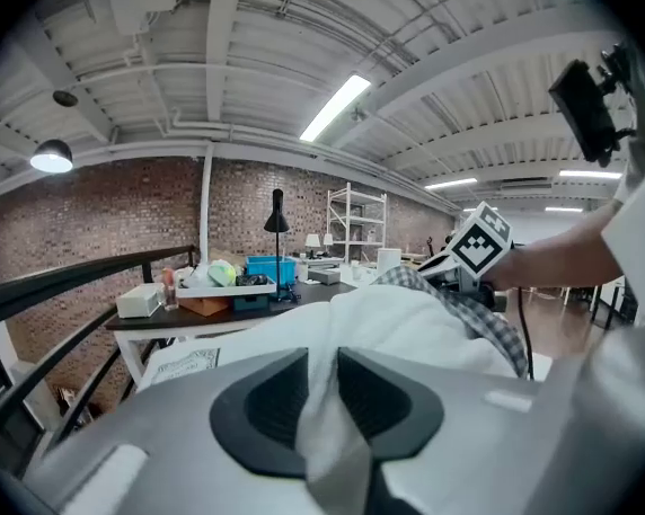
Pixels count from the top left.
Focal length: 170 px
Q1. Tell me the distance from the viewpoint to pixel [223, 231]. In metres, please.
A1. Approximately 2.438 metres.

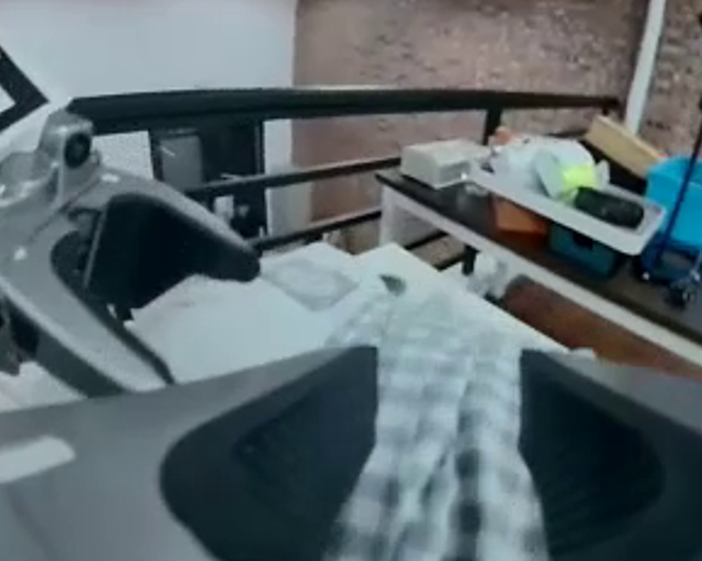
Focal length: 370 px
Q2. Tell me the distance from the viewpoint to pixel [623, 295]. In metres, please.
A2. Approximately 0.535 metres.

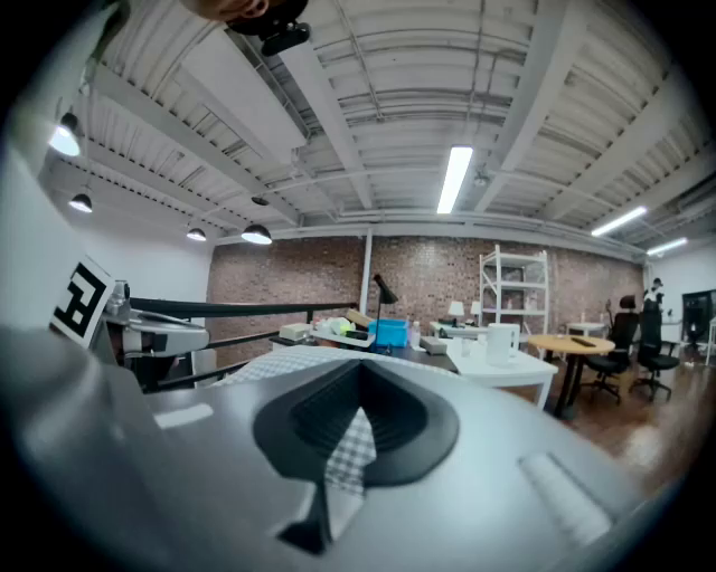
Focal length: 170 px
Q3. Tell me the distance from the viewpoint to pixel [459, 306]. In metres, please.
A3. Approximately 2.090 metres.

